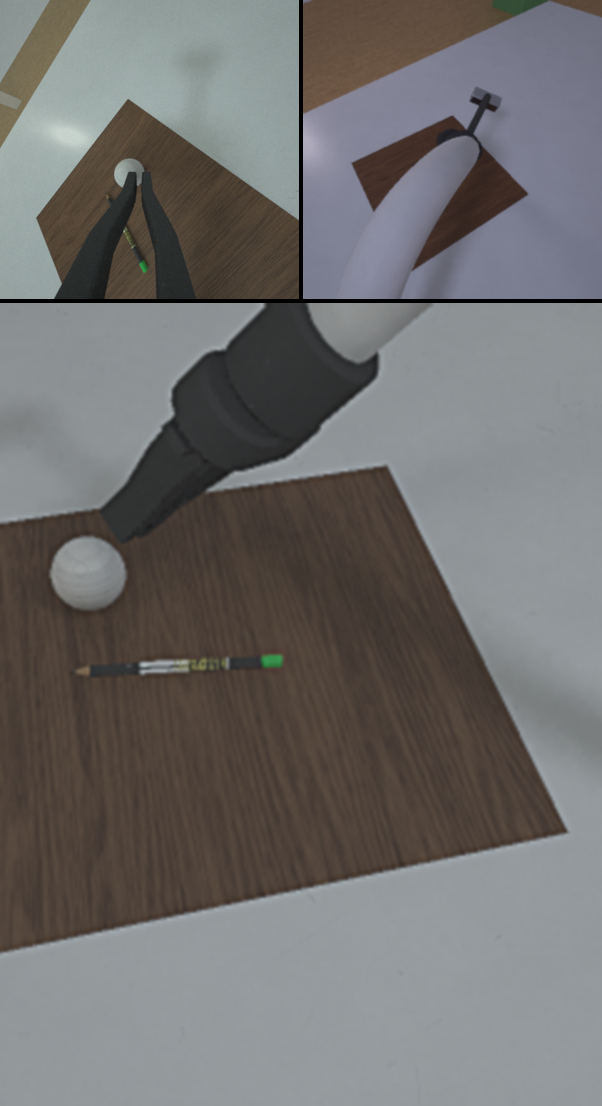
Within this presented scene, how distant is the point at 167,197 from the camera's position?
173mm

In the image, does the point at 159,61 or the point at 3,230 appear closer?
the point at 159,61

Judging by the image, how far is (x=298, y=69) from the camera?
15.0 cm

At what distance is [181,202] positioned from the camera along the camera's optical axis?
166 mm

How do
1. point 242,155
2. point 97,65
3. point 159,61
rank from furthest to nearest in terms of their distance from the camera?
point 97,65 → point 159,61 → point 242,155

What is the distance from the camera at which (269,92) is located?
15.5 centimetres

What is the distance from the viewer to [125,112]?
23.0 cm

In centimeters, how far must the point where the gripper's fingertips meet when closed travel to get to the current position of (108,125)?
14.1

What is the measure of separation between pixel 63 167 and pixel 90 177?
8.0cm

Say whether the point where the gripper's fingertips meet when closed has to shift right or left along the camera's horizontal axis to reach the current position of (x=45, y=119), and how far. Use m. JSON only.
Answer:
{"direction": "left", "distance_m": 0.259}

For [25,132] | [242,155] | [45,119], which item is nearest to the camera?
[242,155]

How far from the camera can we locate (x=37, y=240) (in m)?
0.24

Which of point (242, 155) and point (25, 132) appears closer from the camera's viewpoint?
point (242, 155)

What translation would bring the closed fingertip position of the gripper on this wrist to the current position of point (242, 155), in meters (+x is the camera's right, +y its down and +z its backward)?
(0.127, -0.028, -0.007)

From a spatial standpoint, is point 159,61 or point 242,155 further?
point 159,61

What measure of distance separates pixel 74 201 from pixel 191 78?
0.30 meters

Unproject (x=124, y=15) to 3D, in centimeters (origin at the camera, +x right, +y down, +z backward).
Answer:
(-6.0, -31.8, -29.1)

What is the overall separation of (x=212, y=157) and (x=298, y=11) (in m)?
0.22

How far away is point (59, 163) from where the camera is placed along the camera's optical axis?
0.27 metres

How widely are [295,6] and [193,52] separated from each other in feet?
0.43

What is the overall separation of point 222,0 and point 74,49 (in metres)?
0.35

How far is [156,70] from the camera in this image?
0.23m

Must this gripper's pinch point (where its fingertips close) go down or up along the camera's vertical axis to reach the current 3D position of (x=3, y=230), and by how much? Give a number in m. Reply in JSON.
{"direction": "down", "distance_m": 0.155}

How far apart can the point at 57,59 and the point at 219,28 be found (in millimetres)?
421

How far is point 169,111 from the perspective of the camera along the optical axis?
0.20 metres

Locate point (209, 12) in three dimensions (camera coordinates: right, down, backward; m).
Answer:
(0.103, -0.233, -0.209)

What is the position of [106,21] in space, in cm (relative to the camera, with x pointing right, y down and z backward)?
(-10.9, -32.3, -31.1)
